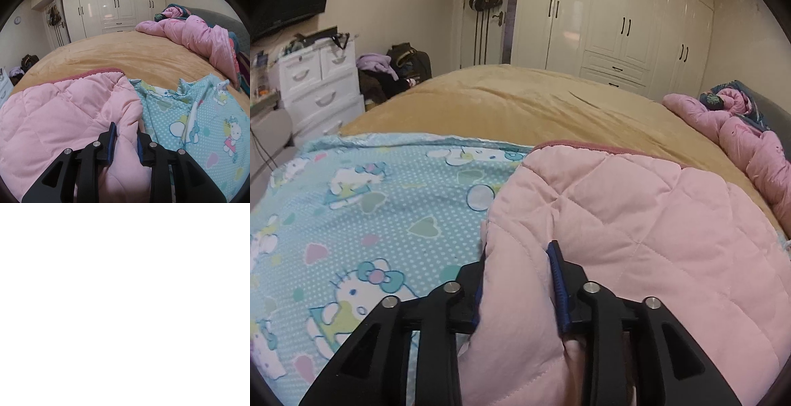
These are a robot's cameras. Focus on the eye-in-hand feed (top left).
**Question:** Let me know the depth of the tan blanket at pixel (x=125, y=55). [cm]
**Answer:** 38.1

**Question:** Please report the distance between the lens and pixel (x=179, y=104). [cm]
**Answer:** 16.7

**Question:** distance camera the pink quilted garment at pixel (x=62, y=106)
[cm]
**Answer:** 12.4

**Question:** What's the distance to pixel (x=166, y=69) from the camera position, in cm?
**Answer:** 27.8

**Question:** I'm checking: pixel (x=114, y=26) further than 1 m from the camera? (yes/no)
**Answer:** yes

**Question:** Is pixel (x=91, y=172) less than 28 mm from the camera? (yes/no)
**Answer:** no

